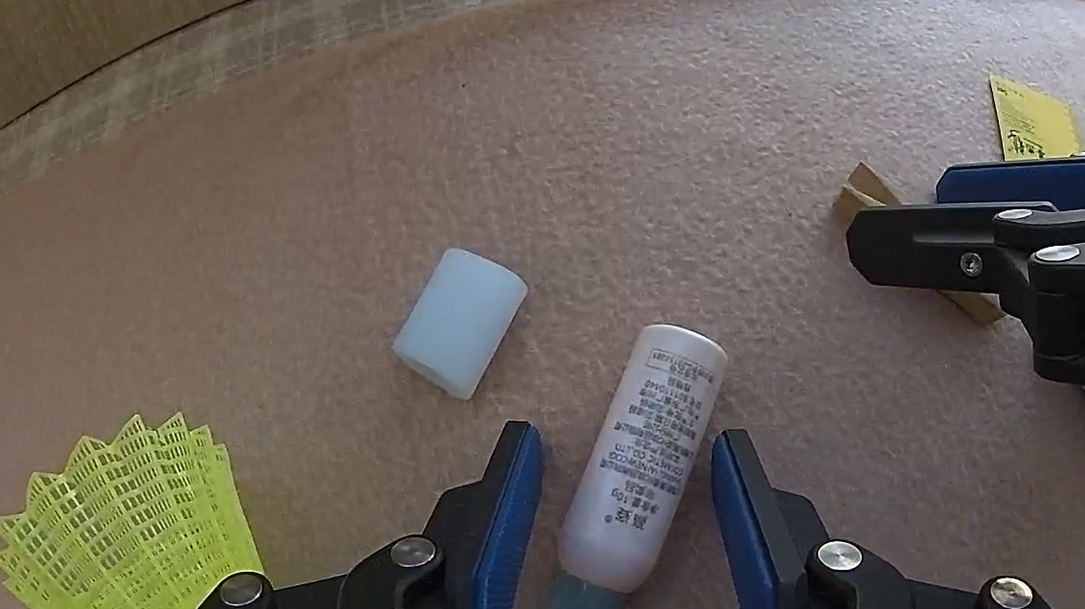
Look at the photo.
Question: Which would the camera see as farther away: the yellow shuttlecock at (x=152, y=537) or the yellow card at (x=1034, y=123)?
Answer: Farther: the yellow card

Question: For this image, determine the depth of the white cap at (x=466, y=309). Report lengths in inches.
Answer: 5.0 inches or so.

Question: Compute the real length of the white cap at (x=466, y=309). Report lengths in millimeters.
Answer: I make the white cap at (x=466, y=309) about 30 millimeters.

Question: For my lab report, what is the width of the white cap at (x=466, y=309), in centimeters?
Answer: 2.1 centimeters wide.

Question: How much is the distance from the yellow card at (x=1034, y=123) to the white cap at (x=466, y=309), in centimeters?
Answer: ~21.5 centimeters

